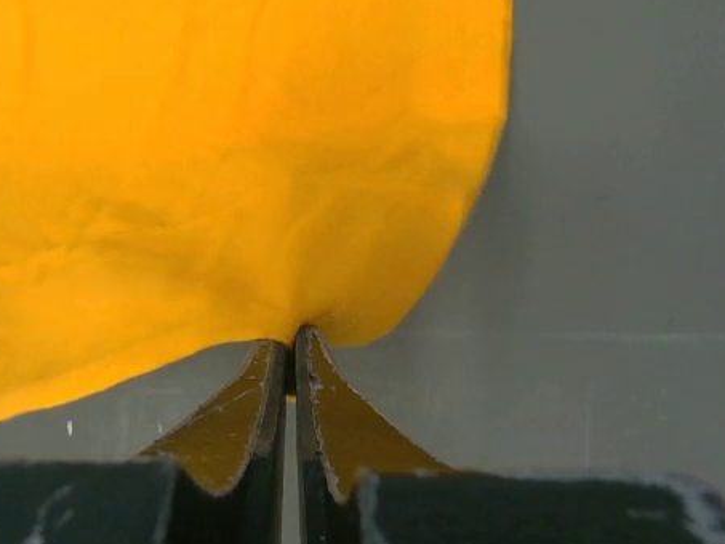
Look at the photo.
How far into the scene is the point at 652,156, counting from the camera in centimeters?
30.4
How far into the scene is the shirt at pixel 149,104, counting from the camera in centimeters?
34.9
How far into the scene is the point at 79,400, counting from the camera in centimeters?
36.1
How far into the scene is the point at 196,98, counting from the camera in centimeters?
34.4
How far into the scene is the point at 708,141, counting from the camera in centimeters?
30.0
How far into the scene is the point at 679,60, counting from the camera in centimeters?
30.5
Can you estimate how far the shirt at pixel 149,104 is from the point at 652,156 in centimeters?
26.5
